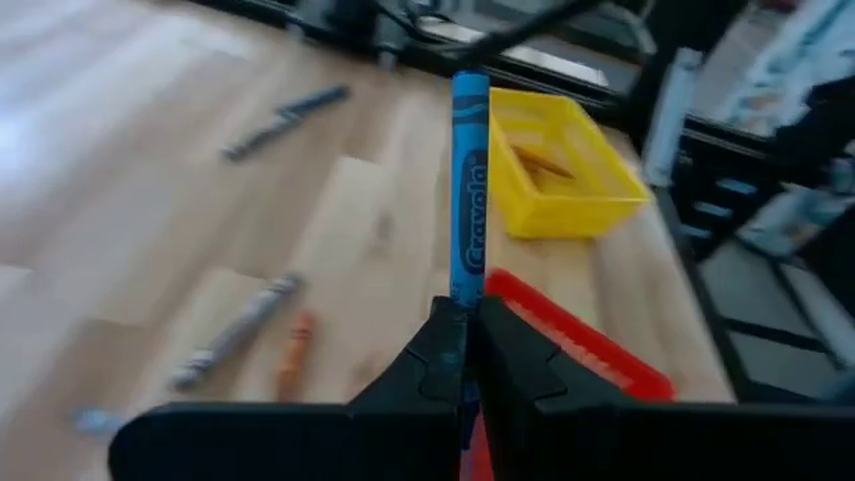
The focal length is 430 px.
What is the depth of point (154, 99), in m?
0.357
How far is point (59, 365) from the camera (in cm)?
20.6
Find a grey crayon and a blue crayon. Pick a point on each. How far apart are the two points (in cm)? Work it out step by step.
Grey crayon: pixel (283, 287), depth: about 26.1 cm
Blue crayon: pixel (470, 82), depth: about 9.3 cm
Offset in the image plane: about 11.5 cm
Depth offset = 26.1 - 9.3 = 16.8 cm
Distance = sqrt(offset in the image plane^2 + depth offset^2) = sqrt(11.5^2 + 16.8^2) = 20.4 cm
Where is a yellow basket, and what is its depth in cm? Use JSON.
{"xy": [553, 206], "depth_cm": 31.6}
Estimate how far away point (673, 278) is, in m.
0.372
